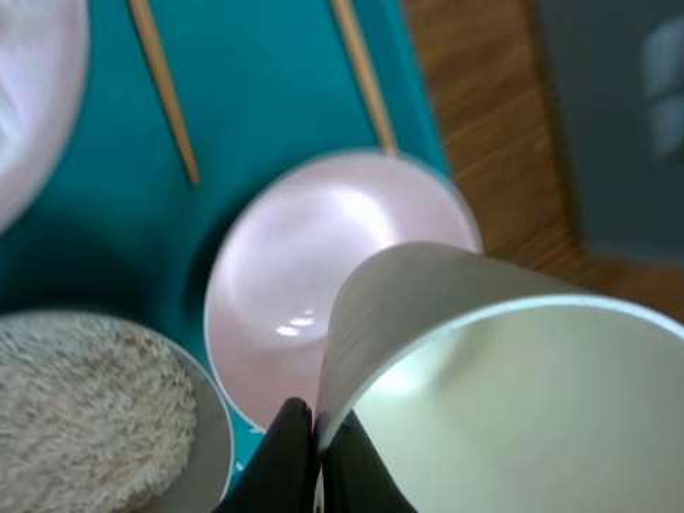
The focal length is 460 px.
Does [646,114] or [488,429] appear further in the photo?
[646,114]

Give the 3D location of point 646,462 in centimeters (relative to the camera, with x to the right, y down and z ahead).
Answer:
(6.7, 4.5, 10.4)

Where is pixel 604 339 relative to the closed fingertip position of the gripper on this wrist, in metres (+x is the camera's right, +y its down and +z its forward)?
(0.065, -0.015, 0.012)

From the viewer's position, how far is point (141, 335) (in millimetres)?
188

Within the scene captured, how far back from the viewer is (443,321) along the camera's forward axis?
77mm

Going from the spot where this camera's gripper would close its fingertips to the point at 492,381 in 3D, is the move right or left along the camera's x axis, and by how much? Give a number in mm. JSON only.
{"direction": "right", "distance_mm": 50}

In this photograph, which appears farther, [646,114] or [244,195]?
[646,114]

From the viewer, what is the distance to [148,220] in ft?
0.615

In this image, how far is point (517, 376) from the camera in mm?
134

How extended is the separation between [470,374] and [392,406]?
0.026m

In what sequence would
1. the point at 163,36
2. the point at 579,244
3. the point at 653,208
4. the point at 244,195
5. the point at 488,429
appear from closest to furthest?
the point at 488,429 → the point at 163,36 → the point at 244,195 → the point at 653,208 → the point at 579,244

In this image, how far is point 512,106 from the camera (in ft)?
0.835

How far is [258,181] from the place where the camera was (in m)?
0.204

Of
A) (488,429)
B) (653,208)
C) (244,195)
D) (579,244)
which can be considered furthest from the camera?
(579,244)

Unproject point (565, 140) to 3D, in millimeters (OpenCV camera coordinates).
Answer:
(128, -67, 272)

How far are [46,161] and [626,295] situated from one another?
0.353m

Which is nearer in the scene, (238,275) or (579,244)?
(238,275)

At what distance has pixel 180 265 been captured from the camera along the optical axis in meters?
0.197

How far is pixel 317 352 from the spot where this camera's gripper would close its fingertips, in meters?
0.112

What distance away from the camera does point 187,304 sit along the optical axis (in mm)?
202

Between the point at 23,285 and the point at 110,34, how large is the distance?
0.333 feet

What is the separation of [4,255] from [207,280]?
0.078 m

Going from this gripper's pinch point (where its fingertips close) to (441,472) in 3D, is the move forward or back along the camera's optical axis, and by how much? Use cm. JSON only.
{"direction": "forward", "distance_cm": 3.6}

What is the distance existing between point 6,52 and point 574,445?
0.211 meters

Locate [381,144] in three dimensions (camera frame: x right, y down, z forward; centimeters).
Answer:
(1.8, -5.3, 22.3)

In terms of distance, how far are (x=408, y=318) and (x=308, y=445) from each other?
0.029 meters

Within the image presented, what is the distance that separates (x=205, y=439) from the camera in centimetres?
19.4
